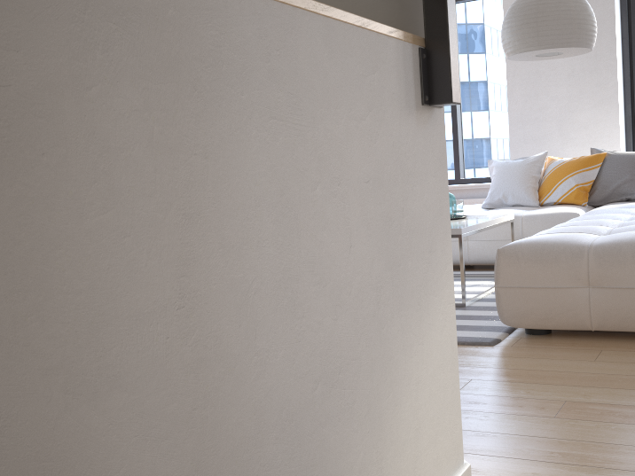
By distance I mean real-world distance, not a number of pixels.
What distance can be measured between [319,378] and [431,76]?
29.0 inches

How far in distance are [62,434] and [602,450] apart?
169 cm

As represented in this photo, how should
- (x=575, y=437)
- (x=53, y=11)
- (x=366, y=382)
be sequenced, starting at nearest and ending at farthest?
1. (x=53, y=11)
2. (x=366, y=382)
3. (x=575, y=437)

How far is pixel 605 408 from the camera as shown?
95.5 inches

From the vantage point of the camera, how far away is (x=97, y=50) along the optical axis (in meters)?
0.83

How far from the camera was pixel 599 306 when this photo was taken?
3.29m

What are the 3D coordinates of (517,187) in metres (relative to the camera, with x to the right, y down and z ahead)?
(1.58, -0.40, 6.17)

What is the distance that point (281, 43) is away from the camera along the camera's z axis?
115 cm

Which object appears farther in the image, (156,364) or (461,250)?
(461,250)

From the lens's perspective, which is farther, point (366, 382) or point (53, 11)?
point (366, 382)

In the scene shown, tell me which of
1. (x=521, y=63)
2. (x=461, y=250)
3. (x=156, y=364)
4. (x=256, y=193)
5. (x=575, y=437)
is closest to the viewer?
(x=156, y=364)

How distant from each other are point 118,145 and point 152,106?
0.24 feet

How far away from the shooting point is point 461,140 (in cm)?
807

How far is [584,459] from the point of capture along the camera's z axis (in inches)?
79.7

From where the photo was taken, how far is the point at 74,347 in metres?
0.79

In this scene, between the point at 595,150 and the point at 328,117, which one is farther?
the point at 595,150

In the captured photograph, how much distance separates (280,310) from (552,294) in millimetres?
2486

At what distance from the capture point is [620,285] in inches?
127

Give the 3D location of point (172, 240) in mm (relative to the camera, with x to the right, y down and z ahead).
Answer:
(-169, 3, 923)

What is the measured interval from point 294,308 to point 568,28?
411cm

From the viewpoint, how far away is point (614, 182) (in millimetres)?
5850

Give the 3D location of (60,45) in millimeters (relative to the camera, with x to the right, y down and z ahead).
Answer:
(-252, -190, 783)

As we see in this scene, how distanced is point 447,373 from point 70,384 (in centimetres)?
109
